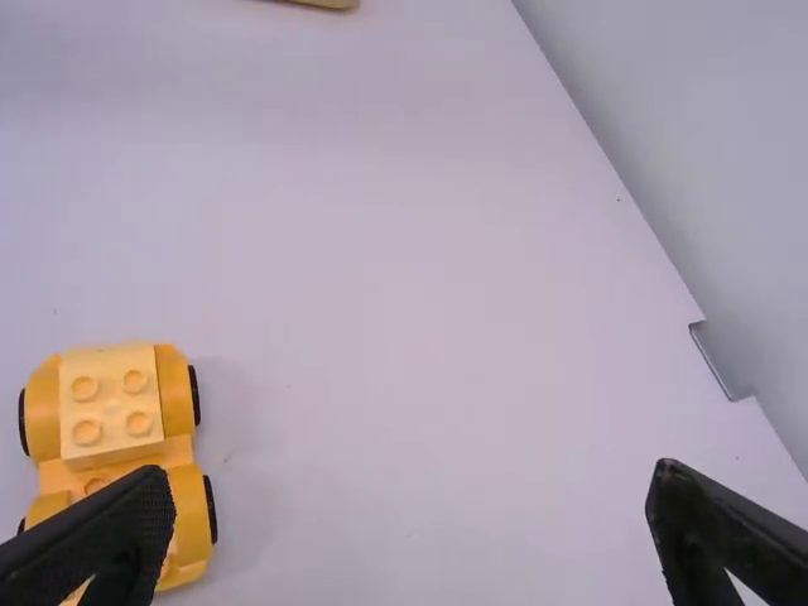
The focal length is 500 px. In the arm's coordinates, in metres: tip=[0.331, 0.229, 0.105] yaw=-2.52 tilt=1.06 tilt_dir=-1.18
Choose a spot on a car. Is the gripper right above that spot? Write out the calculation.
Car: at (114, 404)
Where the gripper would land: (282, 561)
Offset right in the picture ≈ -0.073 m
Offset up in the picture ≈ 0.045 m
Picture right, in the arm's axes = (cos(yaw), sin(yaw)) = (cos(-2.52), sin(-2.52)) = (-0.813, -0.582)
Picture up, in the arm's axes = (-sin(yaw), cos(yaw)) = (0.582, -0.813)
Move = offset right × picture right + offset up × picture up = -0.073 × (-0.813, -0.582) + 0.045 × (0.582, -0.813) = (0.086, 0.006) m
Goal = tip + move = (0.331, 0.229) + (0.086, 0.006) = (0.417, 0.235) m
Length of the move = √(0.086² + 0.006²) = 0.086 m
Lined up (within 0.02 m)? 0.086 ≥ 0.02, so no
